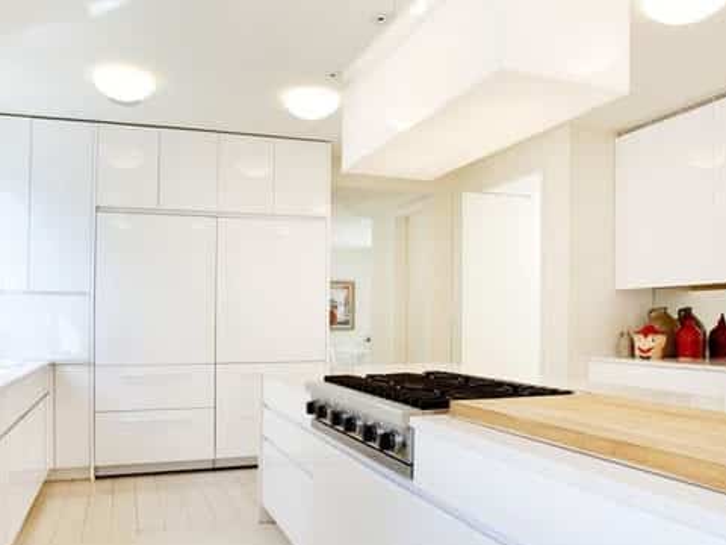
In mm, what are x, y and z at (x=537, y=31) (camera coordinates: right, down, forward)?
(414, -572, 1559)

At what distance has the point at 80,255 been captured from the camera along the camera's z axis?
13.5 ft

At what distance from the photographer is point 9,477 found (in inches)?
103

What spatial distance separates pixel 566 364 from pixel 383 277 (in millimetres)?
2260

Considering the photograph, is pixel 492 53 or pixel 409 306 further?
pixel 409 306

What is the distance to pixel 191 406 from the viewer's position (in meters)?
4.30

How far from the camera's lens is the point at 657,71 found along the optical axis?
349 cm

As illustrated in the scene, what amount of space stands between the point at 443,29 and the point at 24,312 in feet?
11.5

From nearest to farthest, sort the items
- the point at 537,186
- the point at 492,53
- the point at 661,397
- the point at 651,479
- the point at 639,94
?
the point at 651,479
the point at 492,53
the point at 661,397
the point at 639,94
the point at 537,186

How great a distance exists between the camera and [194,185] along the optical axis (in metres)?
4.44

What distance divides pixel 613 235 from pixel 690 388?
128 cm

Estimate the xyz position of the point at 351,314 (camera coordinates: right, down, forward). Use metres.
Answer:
(-0.16, 0.56, 7.87)

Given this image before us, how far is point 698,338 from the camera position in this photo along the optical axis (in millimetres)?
4094

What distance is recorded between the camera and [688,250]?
12.8ft

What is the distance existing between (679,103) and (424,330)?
264 cm

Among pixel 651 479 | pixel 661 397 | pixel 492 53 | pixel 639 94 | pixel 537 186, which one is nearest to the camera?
pixel 651 479

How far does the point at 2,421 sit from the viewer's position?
8.27 feet

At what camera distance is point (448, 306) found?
18.2 feet

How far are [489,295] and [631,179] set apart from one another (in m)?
1.55

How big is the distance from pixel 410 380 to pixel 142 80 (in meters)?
2.28

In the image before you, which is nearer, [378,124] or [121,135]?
[378,124]

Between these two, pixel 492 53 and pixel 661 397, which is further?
pixel 661 397

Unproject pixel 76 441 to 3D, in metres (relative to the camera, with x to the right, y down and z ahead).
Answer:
(-1.97, 1.16, 3.99)
